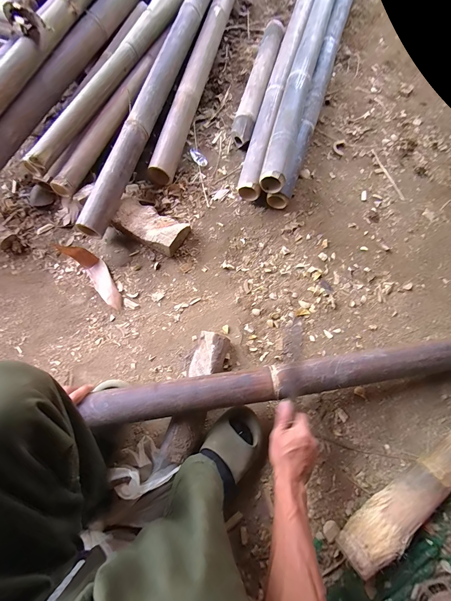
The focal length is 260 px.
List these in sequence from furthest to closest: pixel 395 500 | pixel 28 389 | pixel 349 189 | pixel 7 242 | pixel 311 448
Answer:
1. pixel 349 189
2. pixel 7 242
3. pixel 395 500
4. pixel 311 448
5. pixel 28 389

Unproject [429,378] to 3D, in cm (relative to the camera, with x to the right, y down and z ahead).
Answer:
(47.6, 18.1, 59.9)

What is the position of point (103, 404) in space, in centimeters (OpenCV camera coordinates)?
(-22.6, 19.2, 47.6)

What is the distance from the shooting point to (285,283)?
68.6 centimetres

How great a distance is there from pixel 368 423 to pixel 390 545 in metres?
0.21

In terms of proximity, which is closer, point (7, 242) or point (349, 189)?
point (7, 242)

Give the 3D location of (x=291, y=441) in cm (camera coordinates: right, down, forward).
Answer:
(11.6, 24.6, 44.6)

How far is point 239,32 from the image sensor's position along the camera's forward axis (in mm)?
929

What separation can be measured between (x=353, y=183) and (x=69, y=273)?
0.85 m

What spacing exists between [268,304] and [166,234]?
316mm

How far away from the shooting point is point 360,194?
759 mm

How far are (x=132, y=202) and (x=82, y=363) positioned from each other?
0.43 meters

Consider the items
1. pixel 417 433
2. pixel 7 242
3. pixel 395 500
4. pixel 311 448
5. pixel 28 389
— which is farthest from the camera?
pixel 7 242

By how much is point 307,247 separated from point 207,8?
88.5 centimetres

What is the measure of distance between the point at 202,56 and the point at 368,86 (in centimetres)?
57.7

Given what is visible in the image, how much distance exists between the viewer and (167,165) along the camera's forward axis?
0.69 m

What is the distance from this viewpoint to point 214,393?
496 millimetres

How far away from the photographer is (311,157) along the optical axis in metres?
0.79

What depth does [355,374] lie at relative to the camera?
20.41 inches

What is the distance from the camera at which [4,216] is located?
0.69 metres

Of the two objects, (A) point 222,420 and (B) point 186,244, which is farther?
(B) point 186,244

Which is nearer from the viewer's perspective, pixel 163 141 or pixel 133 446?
pixel 133 446

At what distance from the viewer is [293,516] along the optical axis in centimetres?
36.5
